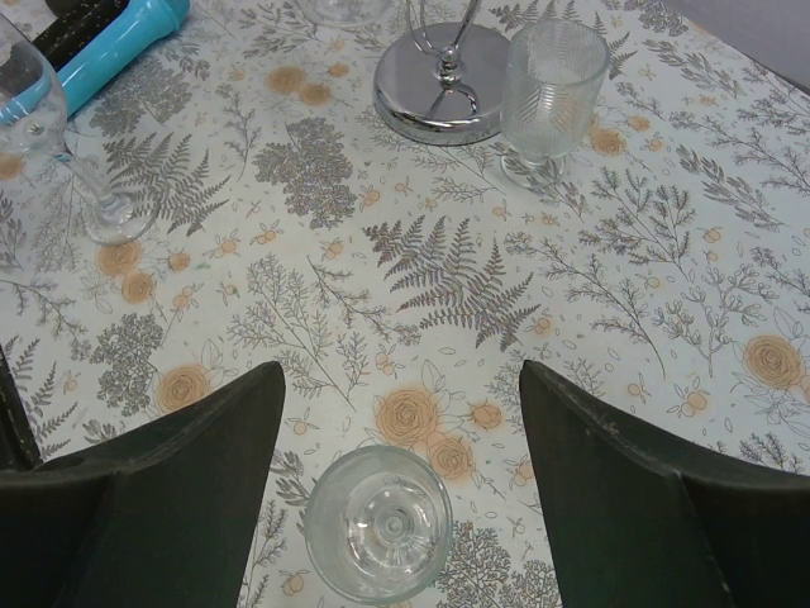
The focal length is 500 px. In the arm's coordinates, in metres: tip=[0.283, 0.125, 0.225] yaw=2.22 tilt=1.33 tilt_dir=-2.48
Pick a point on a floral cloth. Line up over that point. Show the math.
Floral cloth: at (336, 247)
Spot straight below the gripper: (423, 475)
Offset right in the picture ≈ -0.070 m
Offset up in the picture ≈ 0.182 m
Picture right, in the arm's axes = (cos(yaw), sin(yaw)) = (cos(2.22), sin(2.22)) = (-0.605, 0.797)
Picture up, in the arm's axes = (-sin(yaw), cos(yaw)) = (-0.797, -0.605)
Move = offset right · picture right + offset up · picture up = -0.070 · (-0.605, 0.797) + 0.182 · (-0.797, -0.605) = (-0.103, -0.166) m
Target = tip + move = (0.283, 0.125) + (-0.103, -0.166) = (0.180, -0.041) m
Length of the move = √((-0.103)² + (-0.166)²) = 0.195 m
Lined up already (within 0.02 m)? 0.195 ≥ 0.02, so no
